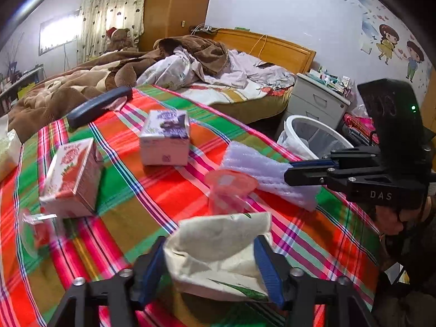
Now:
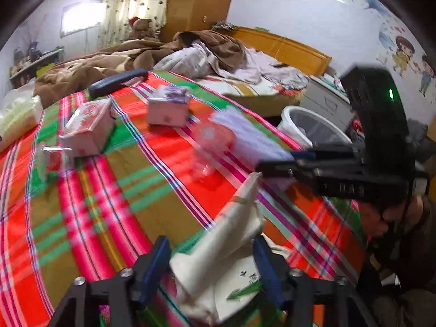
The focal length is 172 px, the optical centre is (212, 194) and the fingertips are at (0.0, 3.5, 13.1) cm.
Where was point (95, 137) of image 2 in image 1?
[83, 197]
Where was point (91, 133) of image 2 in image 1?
[76, 195]
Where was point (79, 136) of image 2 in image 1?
[62, 200]
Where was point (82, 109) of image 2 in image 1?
[61, 156]
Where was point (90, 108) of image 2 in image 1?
[70, 154]
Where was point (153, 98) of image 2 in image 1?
[146, 134]
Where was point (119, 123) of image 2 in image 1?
[108, 165]
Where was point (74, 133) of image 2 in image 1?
[56, 195]
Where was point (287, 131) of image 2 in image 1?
[295, 150]
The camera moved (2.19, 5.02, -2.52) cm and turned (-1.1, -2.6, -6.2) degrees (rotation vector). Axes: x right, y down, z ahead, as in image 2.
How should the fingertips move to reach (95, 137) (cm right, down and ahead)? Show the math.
Match in image 1: (83, 197)
Lens distortion: too large to triangulate
Depth by eye ≈ 14.4 cm
Right of the camera ≈ -12.4 cm
Down from the camera ≈ -6.0 cm
From the fingertips = (right, down, depth) - fingertips = (-12.4, -6.0, 14.4) - (0.0, 3.5, 13.1) = (-12.4, -9.5, 1.3) cm
Would closing now pinch that exact spot? no
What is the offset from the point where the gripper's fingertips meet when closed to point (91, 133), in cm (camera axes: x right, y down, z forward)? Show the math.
Match in image 1: (76, 195)
Lens distortion: too large to triangulate
Depth by eye ≈ 13.5 cm
Right of the camera ≈ -12.3 cm
Down from the camera ≈ -6.2 cm
From the fingertips = (right, down, depth) - fingertips = (-12.3, -6.2, 13.5) - (0.0, 3.5, 13.1) = (-12.3, -9.7, 0.4) cm
Would closing now pinch that exact spot? no
